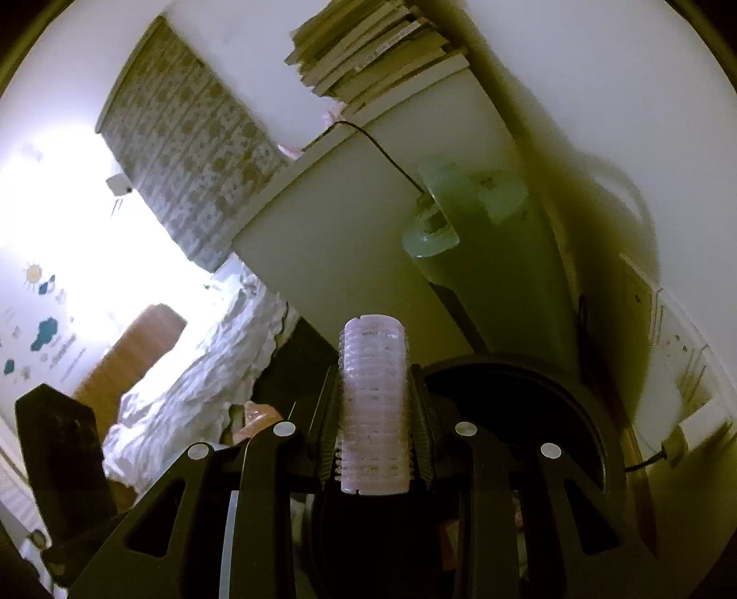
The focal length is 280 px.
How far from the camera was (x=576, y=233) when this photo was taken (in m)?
0.39

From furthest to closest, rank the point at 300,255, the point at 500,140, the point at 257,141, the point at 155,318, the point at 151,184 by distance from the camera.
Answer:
the point at 155,318
the point at 151,184
the point at 257,141
the point at 300,255
the point at 500,140

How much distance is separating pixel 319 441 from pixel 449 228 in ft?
0.88

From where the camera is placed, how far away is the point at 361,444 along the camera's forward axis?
9.4 cm

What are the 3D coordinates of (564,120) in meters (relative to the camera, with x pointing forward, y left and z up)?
(0.224, -0.229, 0.222)

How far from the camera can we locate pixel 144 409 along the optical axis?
1.42m

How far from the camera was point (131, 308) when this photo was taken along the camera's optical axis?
6.906 ft

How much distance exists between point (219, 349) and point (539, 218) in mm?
1491

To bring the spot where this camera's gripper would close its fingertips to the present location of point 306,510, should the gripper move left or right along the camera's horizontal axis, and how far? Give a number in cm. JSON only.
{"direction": "left", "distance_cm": 6.4}

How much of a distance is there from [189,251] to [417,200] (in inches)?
88.18

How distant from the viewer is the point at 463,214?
0.821ft

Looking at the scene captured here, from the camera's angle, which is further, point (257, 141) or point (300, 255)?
point (257, 141)

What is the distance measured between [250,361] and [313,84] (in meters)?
0.77

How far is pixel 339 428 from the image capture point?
9.8 centimetres

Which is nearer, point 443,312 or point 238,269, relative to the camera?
point 443,312

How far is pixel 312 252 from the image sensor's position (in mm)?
535

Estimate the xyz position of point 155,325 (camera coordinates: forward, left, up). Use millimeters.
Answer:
(2218, 2111, -171)

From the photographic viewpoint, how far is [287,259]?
552 mm

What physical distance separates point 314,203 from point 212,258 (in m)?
1.94

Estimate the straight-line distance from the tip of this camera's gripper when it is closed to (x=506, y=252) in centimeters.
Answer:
21.6

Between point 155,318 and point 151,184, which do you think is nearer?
point 151,184

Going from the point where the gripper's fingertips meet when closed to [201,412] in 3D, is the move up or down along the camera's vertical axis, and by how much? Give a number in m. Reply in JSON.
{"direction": "down", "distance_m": 0.252}

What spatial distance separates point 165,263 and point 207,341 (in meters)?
1.14

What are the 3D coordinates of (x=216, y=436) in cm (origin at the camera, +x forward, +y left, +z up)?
(60.9, 40.1, -33.5)

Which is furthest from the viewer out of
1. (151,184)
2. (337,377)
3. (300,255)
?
(151,184)

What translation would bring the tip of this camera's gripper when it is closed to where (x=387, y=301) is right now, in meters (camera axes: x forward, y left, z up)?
(0.451, -0.033, 0.050)

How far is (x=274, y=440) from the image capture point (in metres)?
0.07
